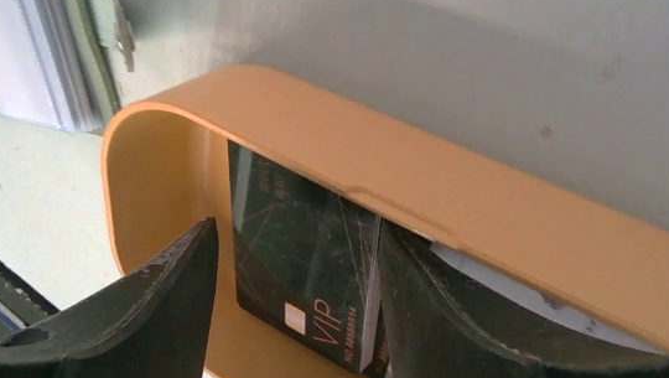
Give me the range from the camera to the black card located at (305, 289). 0.172m
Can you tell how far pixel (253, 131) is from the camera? 0.126m
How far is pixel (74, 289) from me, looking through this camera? 0.330m
